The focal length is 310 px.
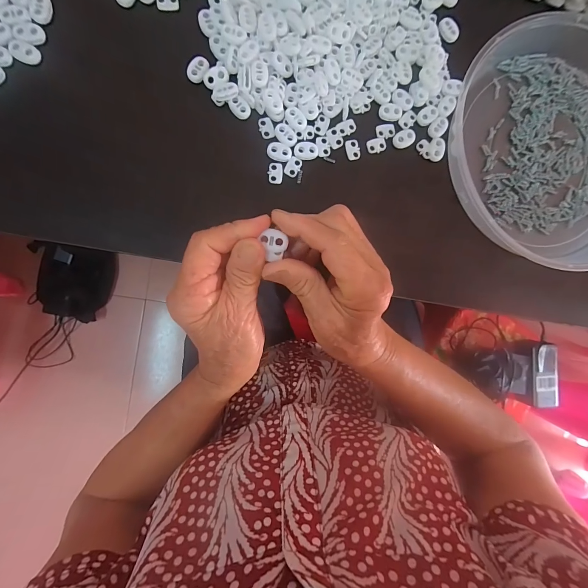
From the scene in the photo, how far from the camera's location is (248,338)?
207mm

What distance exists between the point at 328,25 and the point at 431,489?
1.287 ft

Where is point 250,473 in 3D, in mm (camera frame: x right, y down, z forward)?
(-31, 129, 219)

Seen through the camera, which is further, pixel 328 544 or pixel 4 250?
pixel 4 250

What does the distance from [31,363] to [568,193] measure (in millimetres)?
1272

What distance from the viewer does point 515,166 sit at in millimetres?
312

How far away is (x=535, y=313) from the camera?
1.039 feet

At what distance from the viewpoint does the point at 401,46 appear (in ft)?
0.960

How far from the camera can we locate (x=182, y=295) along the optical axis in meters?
0.189

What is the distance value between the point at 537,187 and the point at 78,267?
40.66 inches

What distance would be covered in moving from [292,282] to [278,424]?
0.460 feet

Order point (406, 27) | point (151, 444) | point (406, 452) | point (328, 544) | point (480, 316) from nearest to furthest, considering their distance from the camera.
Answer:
1. point (328, 544)
2. point (406, 452)
3. point (151, 444)
4. point (406, 27)
5. point (480, 316)

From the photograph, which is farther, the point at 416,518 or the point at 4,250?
the point at 4,250

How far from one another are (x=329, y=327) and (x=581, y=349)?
1.535 metres

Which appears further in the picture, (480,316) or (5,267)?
(5,267)

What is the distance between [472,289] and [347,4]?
29.6cm

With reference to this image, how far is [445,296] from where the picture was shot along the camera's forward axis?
0.310 metres

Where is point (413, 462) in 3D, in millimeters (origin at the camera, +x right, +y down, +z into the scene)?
(88, 124, 226)

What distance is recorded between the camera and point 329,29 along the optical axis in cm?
27.6

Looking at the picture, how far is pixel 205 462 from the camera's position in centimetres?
23.7

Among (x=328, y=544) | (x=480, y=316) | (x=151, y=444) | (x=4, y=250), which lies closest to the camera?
(x=328, y=544)

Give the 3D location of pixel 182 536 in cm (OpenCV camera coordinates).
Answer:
(-7.1, 15.3, 19.2)

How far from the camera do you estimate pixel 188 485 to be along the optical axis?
0.735ft
